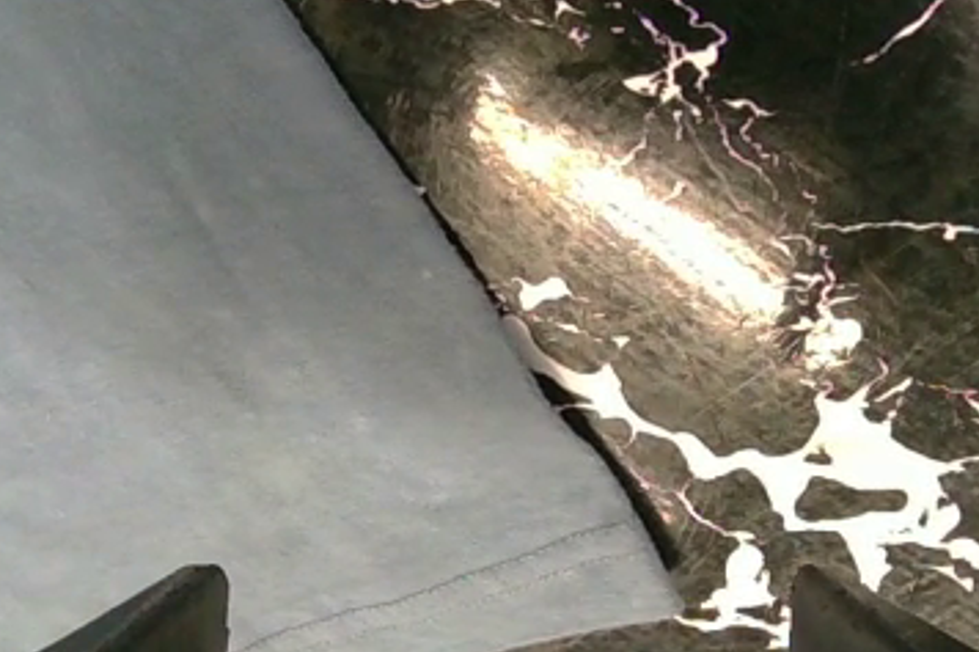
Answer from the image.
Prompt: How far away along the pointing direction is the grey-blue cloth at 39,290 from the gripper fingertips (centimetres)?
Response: 5.0cm

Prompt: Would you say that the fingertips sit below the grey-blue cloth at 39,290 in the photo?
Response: yes

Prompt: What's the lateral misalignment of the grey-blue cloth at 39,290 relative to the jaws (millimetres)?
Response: left by 75mm

